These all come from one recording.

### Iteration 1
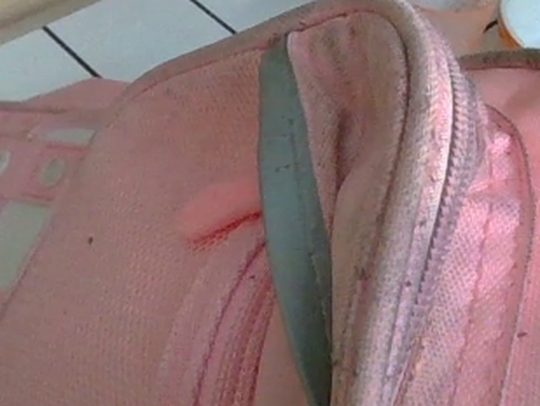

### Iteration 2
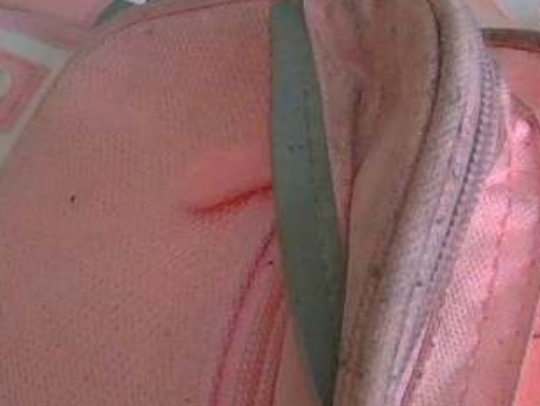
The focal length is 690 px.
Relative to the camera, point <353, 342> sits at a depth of 9cm.
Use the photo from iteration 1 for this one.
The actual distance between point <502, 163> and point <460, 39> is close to 30cm.
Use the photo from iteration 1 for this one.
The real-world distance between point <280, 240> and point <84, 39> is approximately 41cm.
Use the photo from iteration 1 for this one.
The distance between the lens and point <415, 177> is 9cm.
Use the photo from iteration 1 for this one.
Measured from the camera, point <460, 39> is 40cm away.
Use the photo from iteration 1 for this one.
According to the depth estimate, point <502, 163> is 12cm from the camera.
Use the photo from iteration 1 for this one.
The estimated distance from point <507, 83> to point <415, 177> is 6cm.
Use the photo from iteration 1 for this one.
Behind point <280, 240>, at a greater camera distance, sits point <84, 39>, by 37cm.
